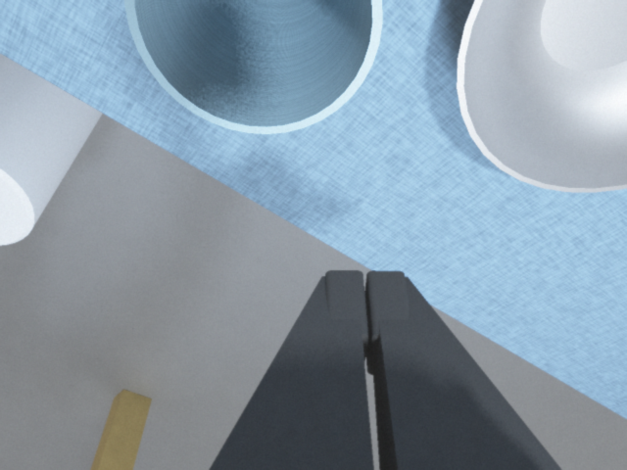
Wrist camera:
As far as I can tell, pixel (530,160) is 28 centimeters from the camera.
Relative to the camera, pixel (0,359) sits at a depth of 222 centimeters.
Pixel (508,380) lies at roughly 225 centimeters from the camera.
